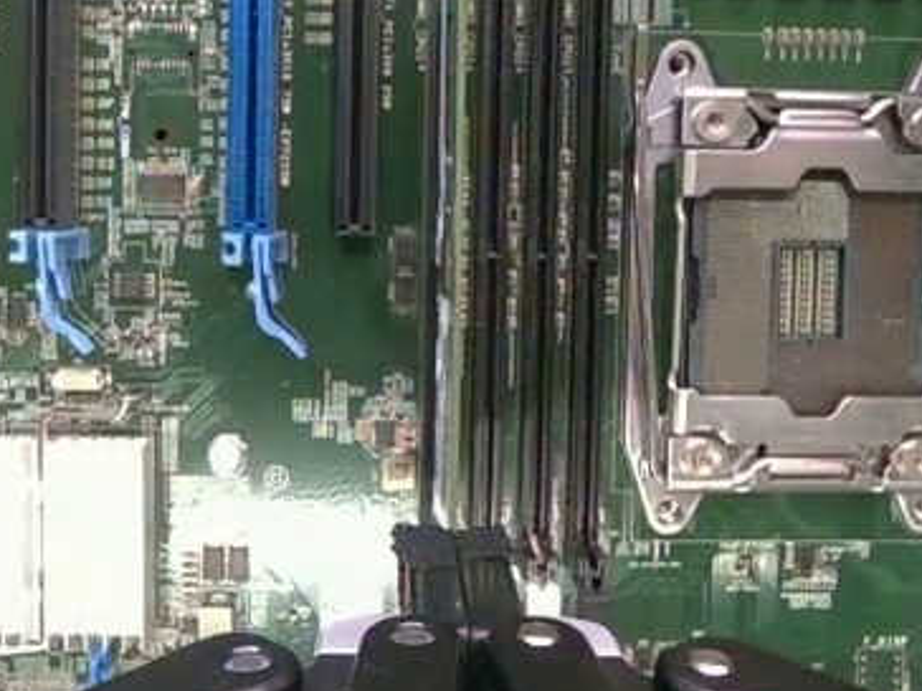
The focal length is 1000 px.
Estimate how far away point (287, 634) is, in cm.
21.1
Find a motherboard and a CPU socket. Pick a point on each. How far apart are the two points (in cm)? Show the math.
Motherboard: pixel (586, 92), depth ≈ 20.6 cm
CPU socket: pixel (811, 325), depth ≈ 20.9 cm
Difference in the image plane ≈ 6.8 cm
Depth difference = 20.9 − 20.6 = 0.3 cm
Distance = √(difference in the image plane² + depth difference²) = √(6.8² + 0.3²) = 6.8 cm
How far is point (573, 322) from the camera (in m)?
0.21
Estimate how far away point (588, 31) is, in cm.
20.5
